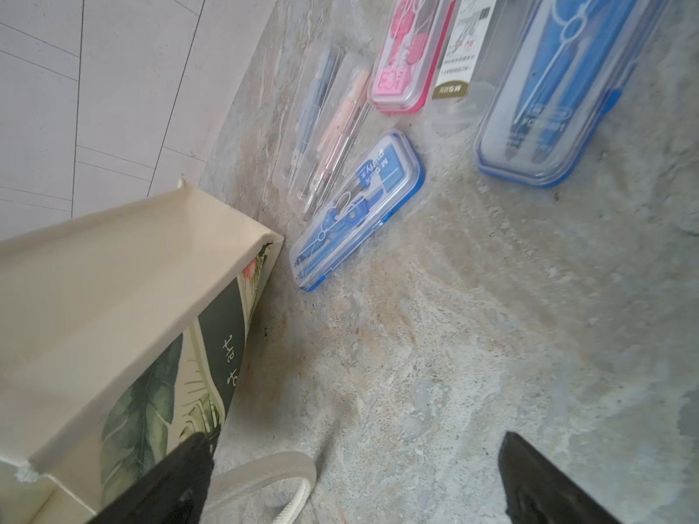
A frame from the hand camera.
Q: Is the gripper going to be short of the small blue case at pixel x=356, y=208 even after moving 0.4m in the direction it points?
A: no
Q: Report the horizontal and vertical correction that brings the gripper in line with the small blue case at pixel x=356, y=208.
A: right by 0.002m, up by 0.027m
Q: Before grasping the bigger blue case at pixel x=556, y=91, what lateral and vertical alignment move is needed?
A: right by 0.094m, up by 0.098m
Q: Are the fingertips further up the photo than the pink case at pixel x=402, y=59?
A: no
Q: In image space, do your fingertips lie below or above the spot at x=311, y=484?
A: above
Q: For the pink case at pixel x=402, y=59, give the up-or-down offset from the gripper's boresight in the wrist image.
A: up by 0.122m
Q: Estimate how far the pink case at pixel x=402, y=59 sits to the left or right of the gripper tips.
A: right by 0.034m
